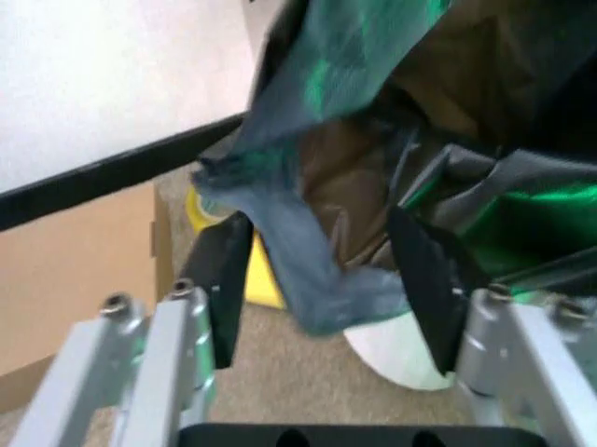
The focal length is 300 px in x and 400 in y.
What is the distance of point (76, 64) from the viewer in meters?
0.432

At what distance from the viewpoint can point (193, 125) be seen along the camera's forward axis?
1.767 feet

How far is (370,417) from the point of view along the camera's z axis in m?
0.329

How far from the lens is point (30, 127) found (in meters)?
0.456

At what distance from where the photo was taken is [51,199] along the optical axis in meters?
0.520

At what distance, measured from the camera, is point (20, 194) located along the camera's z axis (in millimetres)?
500

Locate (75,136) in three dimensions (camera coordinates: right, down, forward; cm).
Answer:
(-36.0, -10.9, 48.3)

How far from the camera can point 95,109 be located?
47.1cm

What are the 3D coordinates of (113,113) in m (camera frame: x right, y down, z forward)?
(-0.297, -0.137, 0.483)

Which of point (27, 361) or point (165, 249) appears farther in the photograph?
point (165, 249)

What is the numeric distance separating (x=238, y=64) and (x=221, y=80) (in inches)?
1.38

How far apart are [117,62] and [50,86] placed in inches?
3.77

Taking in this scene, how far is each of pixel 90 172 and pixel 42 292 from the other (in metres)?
0.202

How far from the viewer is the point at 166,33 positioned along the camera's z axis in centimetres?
44.8

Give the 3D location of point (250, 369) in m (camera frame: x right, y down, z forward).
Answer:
(-0.057, 0.131, 0.368)

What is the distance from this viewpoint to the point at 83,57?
0.430 m

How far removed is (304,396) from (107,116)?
1.453 ft

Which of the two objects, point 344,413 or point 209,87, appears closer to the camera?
point 344,413

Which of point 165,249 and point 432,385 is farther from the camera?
point 165,249

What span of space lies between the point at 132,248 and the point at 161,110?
0.200 meters

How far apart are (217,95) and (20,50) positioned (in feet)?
0.868
